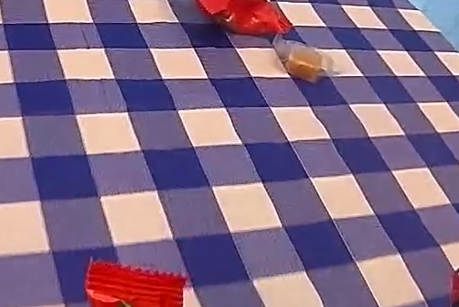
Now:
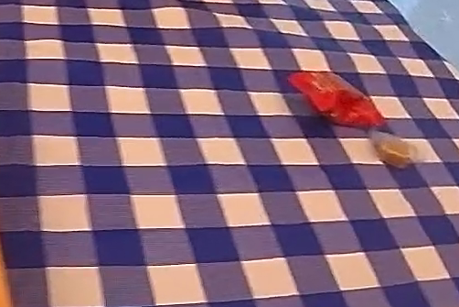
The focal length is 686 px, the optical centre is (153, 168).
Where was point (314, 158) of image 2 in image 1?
[202, 71]
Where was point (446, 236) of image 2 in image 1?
[369, 163]
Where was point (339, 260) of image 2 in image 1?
[230, 193]
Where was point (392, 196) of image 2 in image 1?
[301, 115]
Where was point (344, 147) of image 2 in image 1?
[241, 57]
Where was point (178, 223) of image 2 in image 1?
[22, 151]
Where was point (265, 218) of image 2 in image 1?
[135, 143]
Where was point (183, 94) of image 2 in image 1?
[45, 1]
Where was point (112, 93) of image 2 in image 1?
out of view
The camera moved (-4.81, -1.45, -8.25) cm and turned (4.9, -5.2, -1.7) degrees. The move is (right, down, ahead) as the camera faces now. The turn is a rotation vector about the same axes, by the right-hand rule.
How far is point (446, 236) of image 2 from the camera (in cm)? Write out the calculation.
In image 1: (369, 163)
Lens distortion: too large to triangulate
Depth by eye ≈ 43.7 cm
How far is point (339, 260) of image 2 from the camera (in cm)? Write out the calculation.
In image 1: (230, 193)
Lens distortion: too large to triangulate
Depth by eye ≈ 40.6 cm
